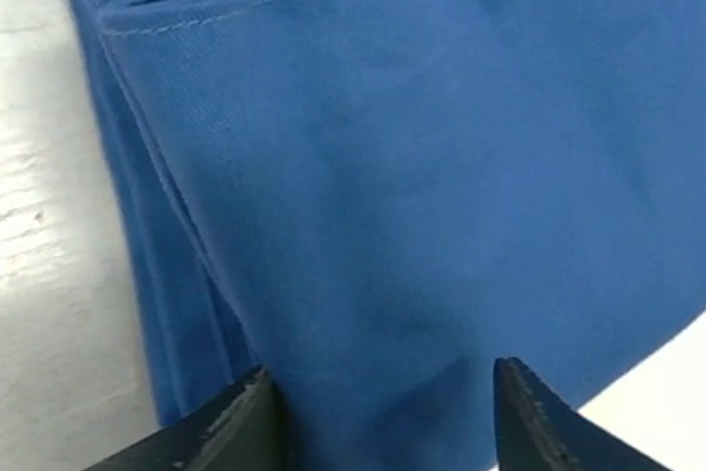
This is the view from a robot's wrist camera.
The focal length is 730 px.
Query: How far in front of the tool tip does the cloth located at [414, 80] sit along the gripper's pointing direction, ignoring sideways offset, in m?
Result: 0.068 meters
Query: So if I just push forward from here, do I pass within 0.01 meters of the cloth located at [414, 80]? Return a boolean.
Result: false
